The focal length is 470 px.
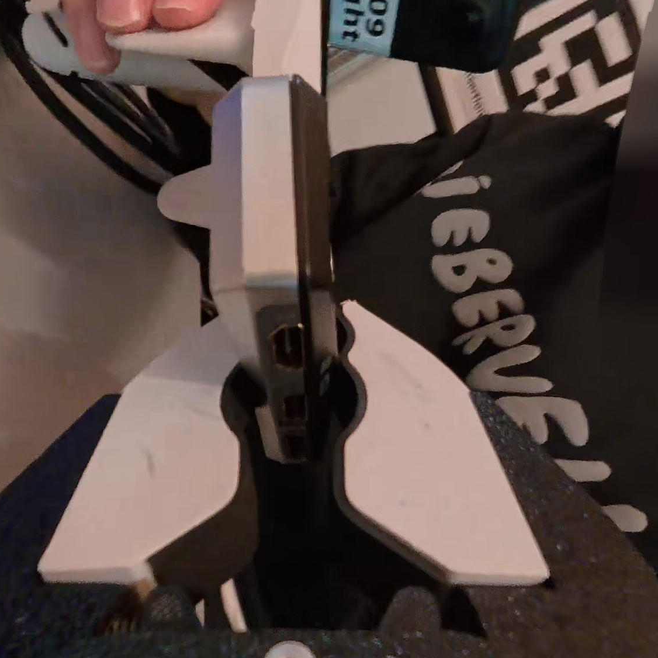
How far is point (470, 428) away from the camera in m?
0.087

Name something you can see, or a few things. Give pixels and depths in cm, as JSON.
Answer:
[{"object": "silver HDMI switch", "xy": [260, 203], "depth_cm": 6.2}]

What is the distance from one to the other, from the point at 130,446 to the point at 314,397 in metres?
0.036

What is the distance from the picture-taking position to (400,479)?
0.246 ft

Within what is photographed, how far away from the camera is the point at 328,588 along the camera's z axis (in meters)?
0.305

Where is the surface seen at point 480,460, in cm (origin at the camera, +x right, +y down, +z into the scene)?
(2.5, 2.2, 8.0)

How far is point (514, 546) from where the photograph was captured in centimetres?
6.6

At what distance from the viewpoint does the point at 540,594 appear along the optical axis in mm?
61

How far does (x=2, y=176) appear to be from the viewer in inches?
8.72

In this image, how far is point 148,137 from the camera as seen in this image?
12.05 inches

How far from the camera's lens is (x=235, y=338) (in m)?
0.077

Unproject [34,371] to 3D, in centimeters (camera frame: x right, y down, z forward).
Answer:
(-13.5, 2.0, 20.4)

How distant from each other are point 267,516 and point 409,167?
12.85 inches

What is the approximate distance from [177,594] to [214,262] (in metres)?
0.044
